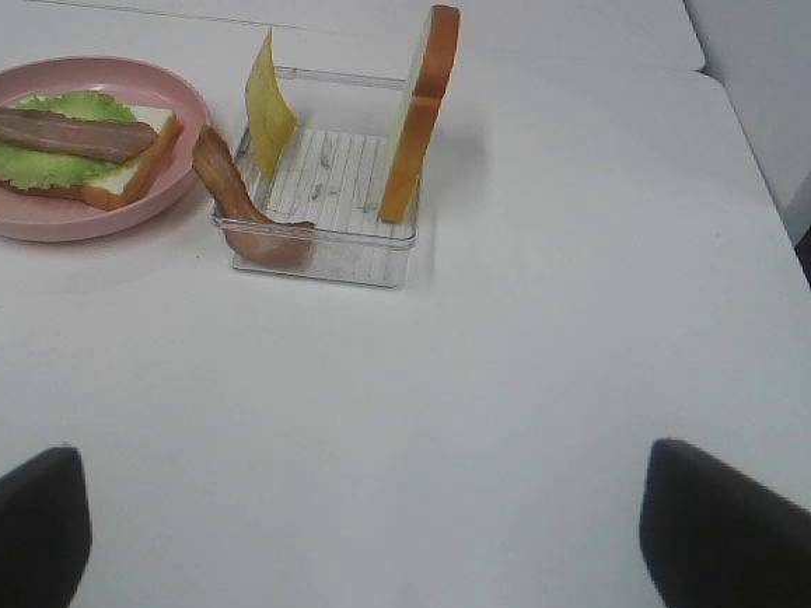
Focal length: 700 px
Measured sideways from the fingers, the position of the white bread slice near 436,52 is 5.1 cm to the right.
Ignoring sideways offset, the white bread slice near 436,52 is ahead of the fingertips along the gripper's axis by 34.5 cm.
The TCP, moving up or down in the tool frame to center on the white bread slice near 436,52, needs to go 6.6 cm up.
